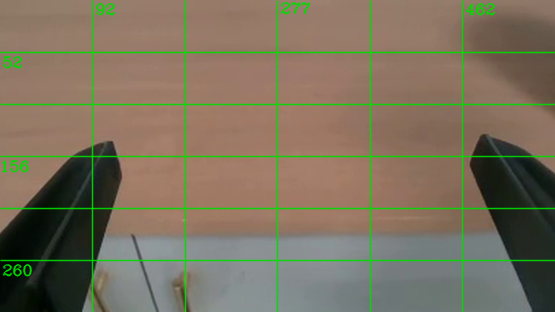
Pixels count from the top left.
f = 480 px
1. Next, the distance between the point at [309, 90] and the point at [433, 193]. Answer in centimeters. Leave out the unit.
18.2
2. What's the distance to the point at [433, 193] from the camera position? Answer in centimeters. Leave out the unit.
40.8
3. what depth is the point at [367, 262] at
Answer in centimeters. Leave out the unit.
42.1
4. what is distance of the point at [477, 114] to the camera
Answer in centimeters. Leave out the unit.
49.5
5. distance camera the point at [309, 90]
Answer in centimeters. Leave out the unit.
52.1
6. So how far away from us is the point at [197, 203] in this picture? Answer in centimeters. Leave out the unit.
39.3
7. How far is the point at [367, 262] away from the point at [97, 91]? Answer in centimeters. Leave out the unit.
33.2
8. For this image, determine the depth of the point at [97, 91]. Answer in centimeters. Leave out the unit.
51.2
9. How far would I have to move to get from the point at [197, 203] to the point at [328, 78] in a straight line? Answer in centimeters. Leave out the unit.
22.9
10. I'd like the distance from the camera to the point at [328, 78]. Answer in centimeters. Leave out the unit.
54.0
